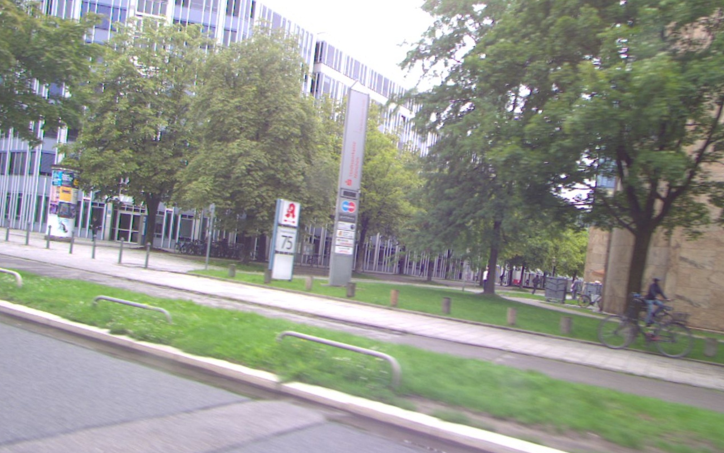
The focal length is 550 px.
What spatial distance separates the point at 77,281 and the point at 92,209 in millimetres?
39319

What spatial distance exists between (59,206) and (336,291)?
22.3 metres

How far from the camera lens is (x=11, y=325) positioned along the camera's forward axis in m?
8.40

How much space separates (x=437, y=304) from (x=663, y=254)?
469 inches

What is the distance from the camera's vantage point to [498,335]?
11.6 m

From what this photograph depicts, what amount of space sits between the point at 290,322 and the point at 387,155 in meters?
28.3

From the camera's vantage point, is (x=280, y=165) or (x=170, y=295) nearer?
(x=170, y=295)

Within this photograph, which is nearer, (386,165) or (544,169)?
(544,169)

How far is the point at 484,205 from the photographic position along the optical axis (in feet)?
70.2

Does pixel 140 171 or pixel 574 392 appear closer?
pixel 574 392

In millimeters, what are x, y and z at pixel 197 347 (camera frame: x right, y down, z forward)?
(-2089, 1496, 7138)

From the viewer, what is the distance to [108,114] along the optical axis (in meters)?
33.0

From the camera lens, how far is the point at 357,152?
21659mm

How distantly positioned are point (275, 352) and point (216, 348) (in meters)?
0.85

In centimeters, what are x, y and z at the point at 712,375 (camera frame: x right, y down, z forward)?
(619, 252, 909)

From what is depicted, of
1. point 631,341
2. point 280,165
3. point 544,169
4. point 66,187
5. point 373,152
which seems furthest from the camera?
point 373,152

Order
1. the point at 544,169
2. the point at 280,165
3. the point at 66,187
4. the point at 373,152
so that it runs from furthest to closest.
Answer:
1. the point at 373,152
2. the point at 66,187
3. the point at 280,165
4. the point at 544,169

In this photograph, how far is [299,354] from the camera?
6840mm

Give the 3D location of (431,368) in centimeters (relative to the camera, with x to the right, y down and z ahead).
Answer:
(93, 180, 708)

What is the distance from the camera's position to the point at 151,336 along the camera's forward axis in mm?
7561

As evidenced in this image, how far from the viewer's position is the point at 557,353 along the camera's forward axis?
980 centimetres

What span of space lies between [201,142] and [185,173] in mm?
6332

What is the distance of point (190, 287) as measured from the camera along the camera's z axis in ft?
47.9
